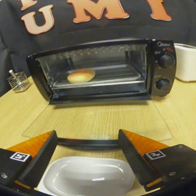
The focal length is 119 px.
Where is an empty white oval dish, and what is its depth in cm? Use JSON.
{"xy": [89, 176], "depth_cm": 15.1}
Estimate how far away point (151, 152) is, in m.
0.077
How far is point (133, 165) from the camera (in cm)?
8.6
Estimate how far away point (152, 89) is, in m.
0.271
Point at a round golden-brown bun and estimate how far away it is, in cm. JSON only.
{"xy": [80, 75], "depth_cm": 35.8}
